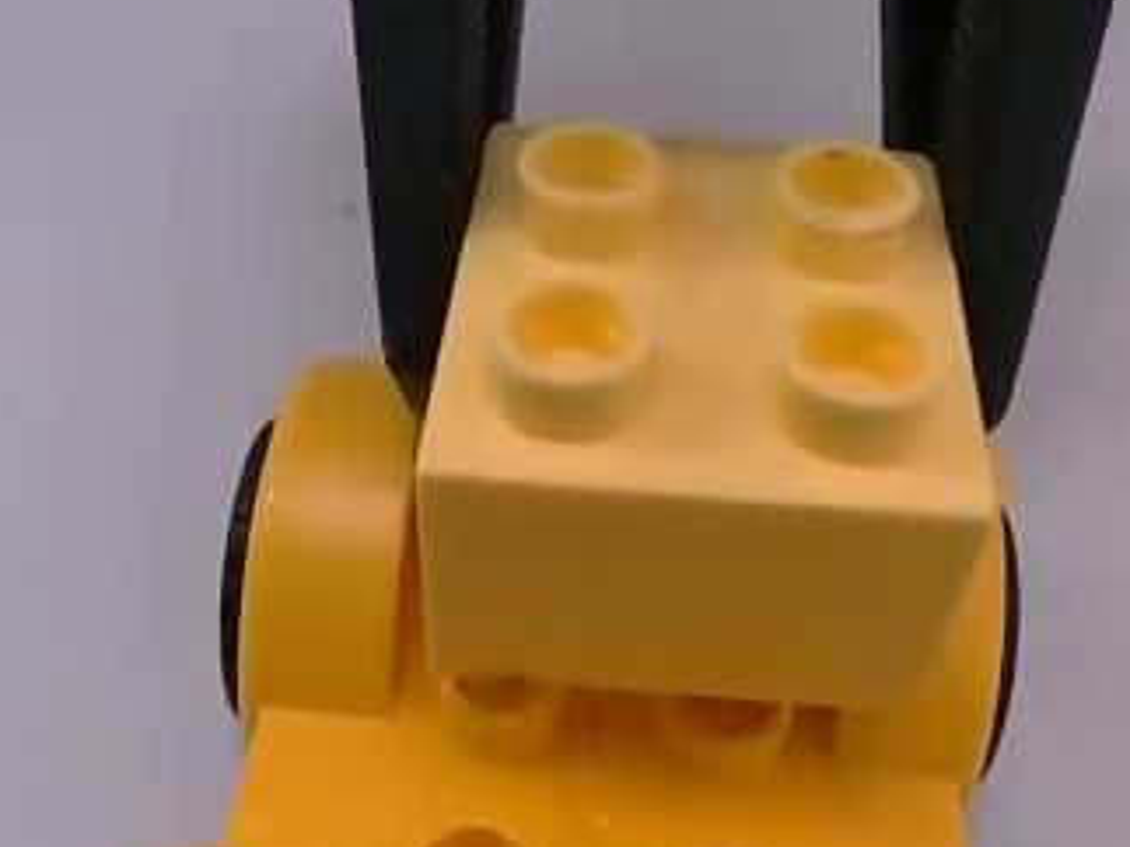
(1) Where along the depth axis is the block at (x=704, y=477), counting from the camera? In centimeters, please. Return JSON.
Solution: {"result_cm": 7.8}
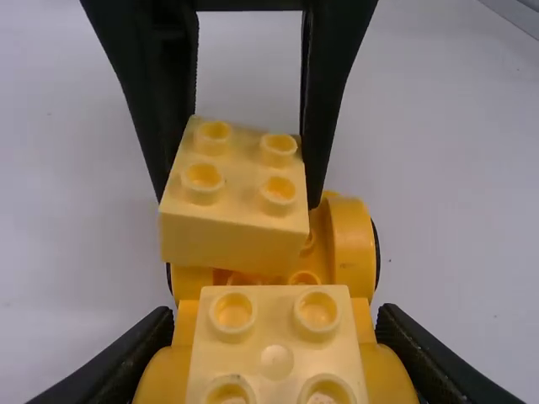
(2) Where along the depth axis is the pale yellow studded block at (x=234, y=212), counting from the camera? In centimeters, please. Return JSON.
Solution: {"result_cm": 7.4}
